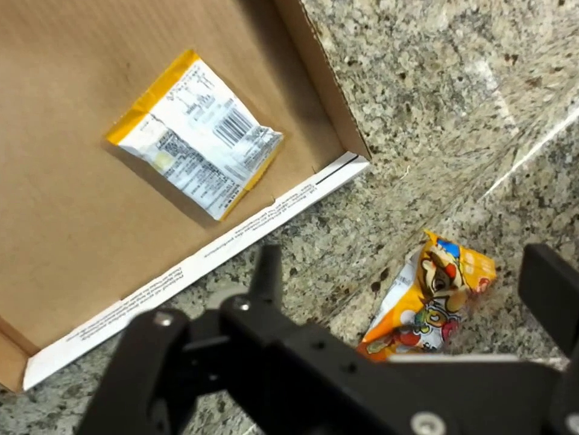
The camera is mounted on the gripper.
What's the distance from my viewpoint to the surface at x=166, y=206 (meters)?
About 0.367 meters.
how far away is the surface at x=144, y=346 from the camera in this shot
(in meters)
About 0.100 meters.
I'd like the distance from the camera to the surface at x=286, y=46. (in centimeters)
About 35.8 centimeters.
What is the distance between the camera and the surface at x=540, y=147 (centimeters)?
About 33.1 centimeters.
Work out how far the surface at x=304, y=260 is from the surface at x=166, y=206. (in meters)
About 0.139 meters.
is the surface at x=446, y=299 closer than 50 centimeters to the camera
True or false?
True.
